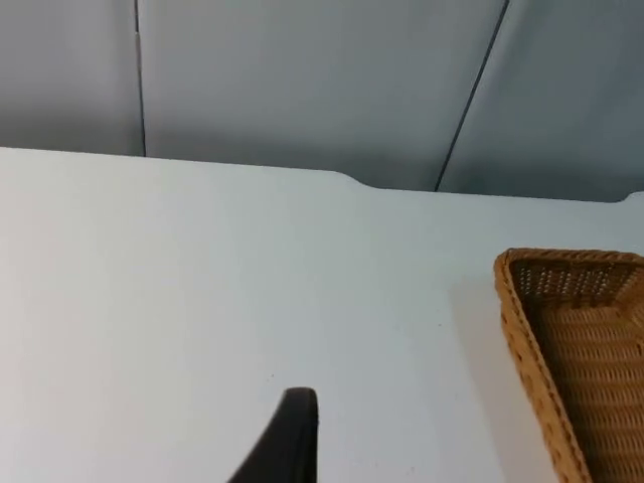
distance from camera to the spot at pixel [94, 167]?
Approx. 725 mm
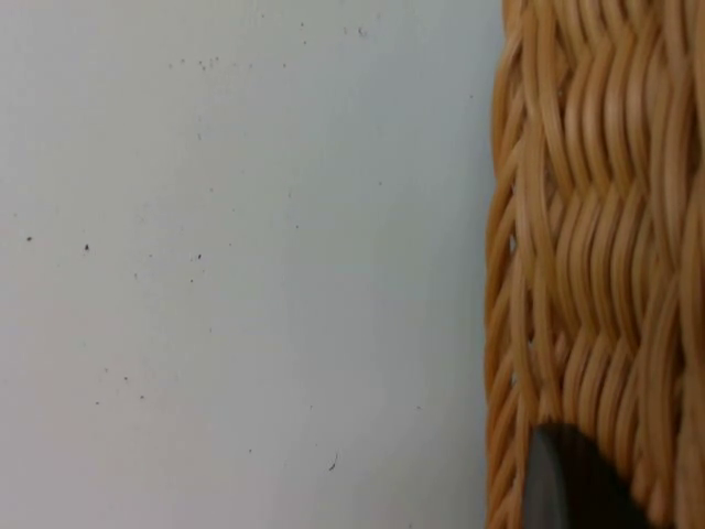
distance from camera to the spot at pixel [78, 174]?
Approx. 183 mm
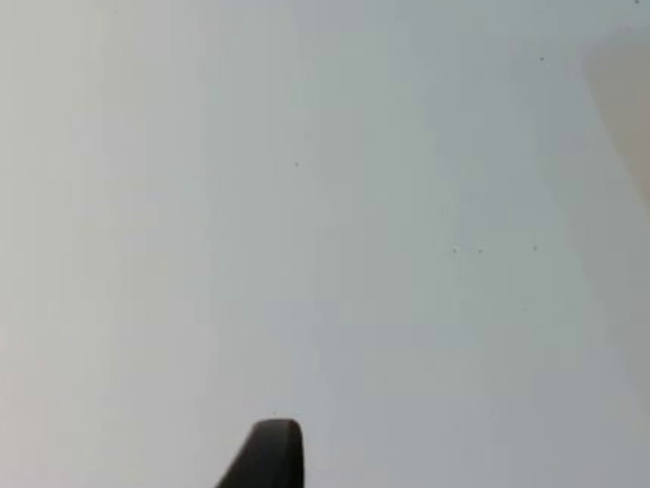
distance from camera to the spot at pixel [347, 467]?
Approx. 427 mm
